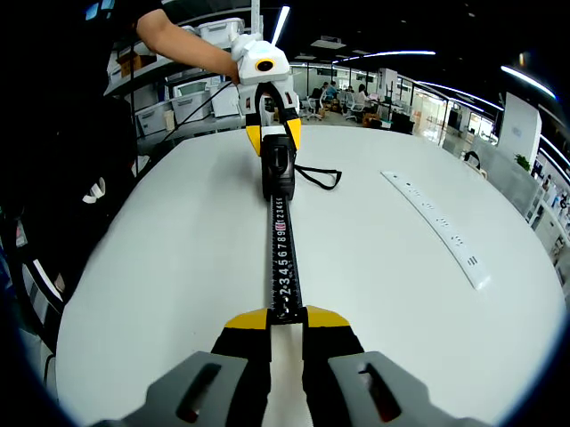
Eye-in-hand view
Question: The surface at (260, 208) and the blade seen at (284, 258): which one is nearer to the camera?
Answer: the blade seen at (284, 258)

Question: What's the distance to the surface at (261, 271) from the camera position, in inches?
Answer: approx. 7 in

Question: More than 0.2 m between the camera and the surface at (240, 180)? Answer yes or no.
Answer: yes

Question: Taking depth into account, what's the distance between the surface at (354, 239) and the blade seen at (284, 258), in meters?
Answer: approx. 0.10 m

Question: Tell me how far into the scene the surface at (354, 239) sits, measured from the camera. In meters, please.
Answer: approx. 0.21 m

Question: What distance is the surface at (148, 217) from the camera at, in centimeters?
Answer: approx. 25 cm

